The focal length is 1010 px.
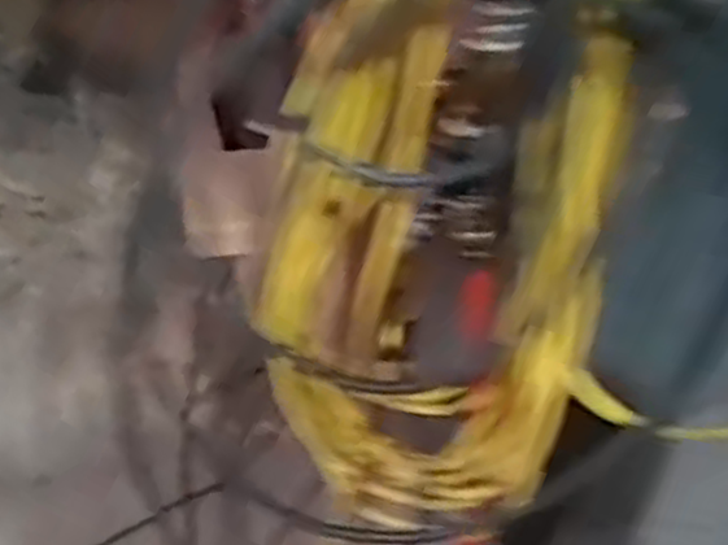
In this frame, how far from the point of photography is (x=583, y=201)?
0.523m

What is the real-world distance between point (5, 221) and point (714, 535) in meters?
1.593

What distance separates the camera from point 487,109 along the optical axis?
597 millimetres

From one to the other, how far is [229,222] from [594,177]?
1.092 metres

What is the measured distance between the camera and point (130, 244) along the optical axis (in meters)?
1.935

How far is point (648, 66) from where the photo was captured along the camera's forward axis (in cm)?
51.3

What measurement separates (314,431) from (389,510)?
8.2cm

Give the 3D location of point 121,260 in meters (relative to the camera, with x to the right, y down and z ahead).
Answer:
(-0.478, -0.024, 1.939)

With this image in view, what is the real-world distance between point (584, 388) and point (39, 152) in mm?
1742

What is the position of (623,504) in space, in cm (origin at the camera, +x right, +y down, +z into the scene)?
(26.2, 23.7, 105.3)

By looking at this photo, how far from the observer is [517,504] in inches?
25.56

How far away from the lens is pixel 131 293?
190.0cm

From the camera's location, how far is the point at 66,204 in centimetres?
215.8

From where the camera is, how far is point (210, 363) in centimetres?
182.1

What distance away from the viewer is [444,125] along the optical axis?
0.609 metres

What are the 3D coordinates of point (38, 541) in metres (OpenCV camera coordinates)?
(-0.575, 0.475, 1.718)
